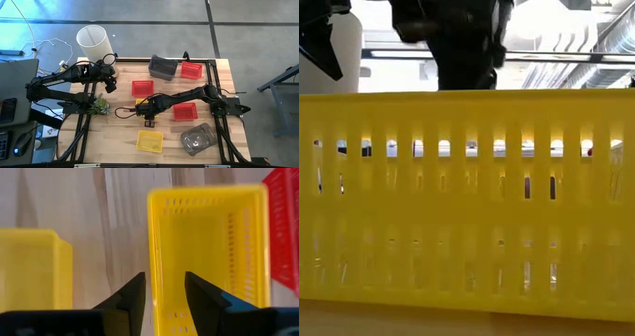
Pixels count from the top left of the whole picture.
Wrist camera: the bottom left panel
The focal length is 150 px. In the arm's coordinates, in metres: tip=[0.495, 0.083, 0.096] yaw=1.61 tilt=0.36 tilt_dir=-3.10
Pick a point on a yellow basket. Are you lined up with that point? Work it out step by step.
Yellow basket: pixel (208, 256)
Spot straight below the gripper: (159, 266)
Gap right in the image: about 0.067 m
Gap up in the image: about 0.013 m
Image right, in the arm's axes = (cos(yaw), sin(yaw)) = (cos(1.61), sin(1.61)) = (-0.039, 0.999)
Image up, in the arm's axes = (-sin(yaw), cos(yaw)) = (-0.999, -0.039)
Move = gap right * image right + gap up * image up = 0.067 * (-0.039, 0.999) + 0.013 * (-0.999, -0.039) = (-0.016, 0.066) m
Goal = tip + move = (0.495, 0.083) + (-0.016, 0.066) = (0.479, 0.149) m
Length of the move = sqrt((-0.016)^2 + 0.066^2) = 0.068 m
Lined up (within 0.02 m)? 0.068 >= 0.02, so no
